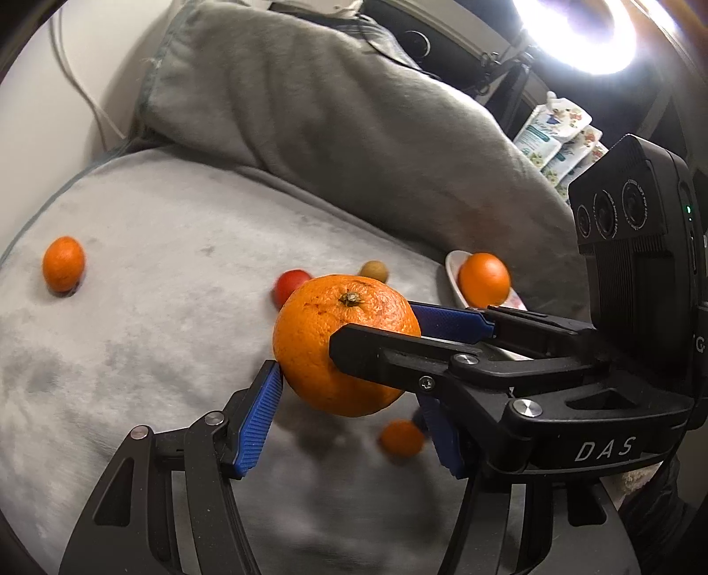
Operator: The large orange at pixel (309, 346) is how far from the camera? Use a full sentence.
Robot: From the lens, the large orange at pixel (309, 346) is about 105 millimeters away.
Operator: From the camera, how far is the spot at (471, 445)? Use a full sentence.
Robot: The range from the camera to the spot at (471, 445) is 63 millimeters.
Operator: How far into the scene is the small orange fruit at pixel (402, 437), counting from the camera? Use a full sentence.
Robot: Relative to the camera, the small orange fruit at pixel (402, 437) sits at a depth of 152 millimeters.
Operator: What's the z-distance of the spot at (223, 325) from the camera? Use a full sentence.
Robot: Measured from the camera, the spot at (223, 325) is 162 millimeters away.
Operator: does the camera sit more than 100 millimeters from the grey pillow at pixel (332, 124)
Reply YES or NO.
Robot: YES.
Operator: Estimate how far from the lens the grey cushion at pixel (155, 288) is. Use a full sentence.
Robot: The distance between the lens and the grey cushion at pixel (155, 288) is 149 millimeters.
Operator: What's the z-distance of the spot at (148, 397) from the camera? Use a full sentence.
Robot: In this image, the depth of the spot at (148, 397) is roughly 107 millimeters.
